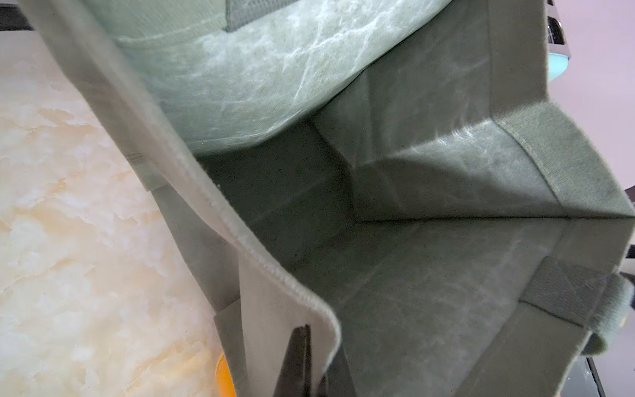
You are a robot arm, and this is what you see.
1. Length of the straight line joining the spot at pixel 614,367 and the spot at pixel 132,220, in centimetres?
~105.8 cm.
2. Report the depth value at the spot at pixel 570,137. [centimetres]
~15.6 cm.
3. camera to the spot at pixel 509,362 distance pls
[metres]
~0.141 m.
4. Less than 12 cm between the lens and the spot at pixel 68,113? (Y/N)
N.
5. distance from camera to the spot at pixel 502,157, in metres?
~0.182 m.
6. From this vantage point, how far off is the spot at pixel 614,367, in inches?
~25.9 in.
